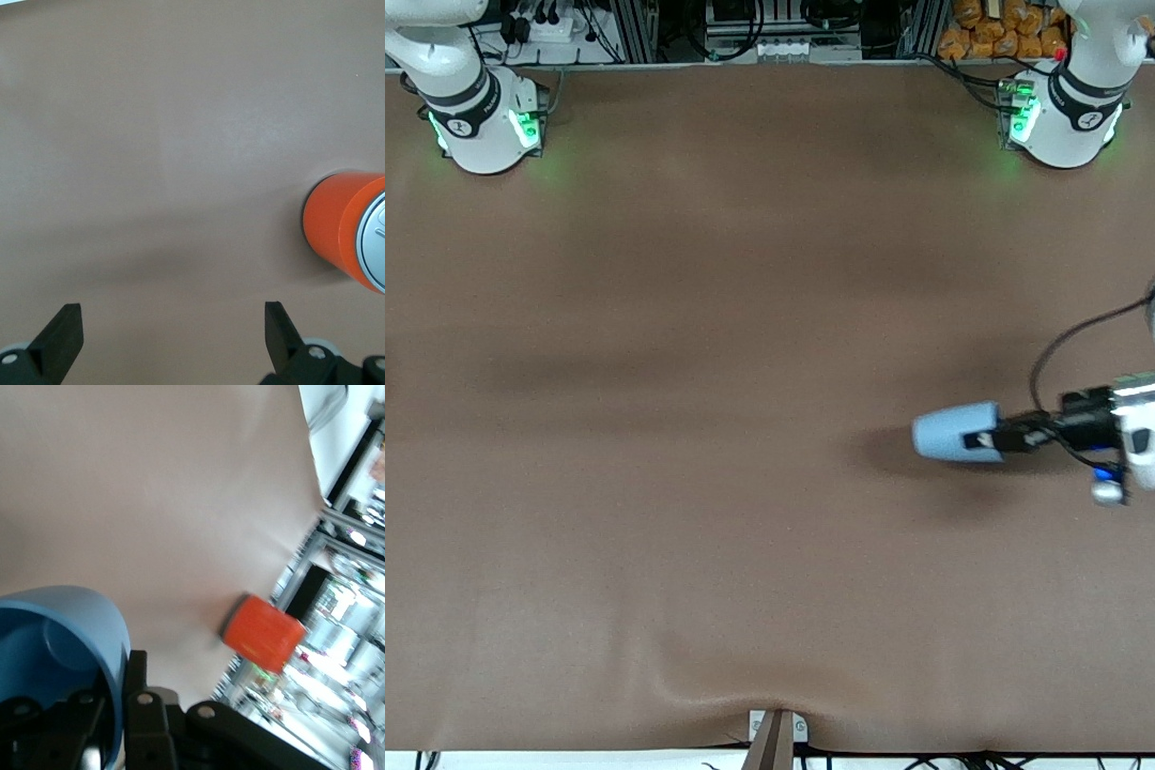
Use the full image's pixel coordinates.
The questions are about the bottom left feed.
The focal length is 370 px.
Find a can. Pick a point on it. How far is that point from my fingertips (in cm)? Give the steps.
Where the fingertips would meet: at (124, 685), depth ≈ 16.4 cm
Can: at (265, 632), depth ≈ 105.0 cm
Forward = object depth − fingertip depth = 105.0 − 16.4 = 88.6 cm
Right of the fingertips ≈ 34.5 cm
Down from the fingertips ≈ 18.5 cm
Straight-line distance = √(forward² + right² + down²) = √(88.6² + 34.5² + 18.5²) = 96.9 cm
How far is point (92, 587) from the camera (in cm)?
45.7
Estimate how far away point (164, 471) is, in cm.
45.8
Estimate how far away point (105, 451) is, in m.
0.36
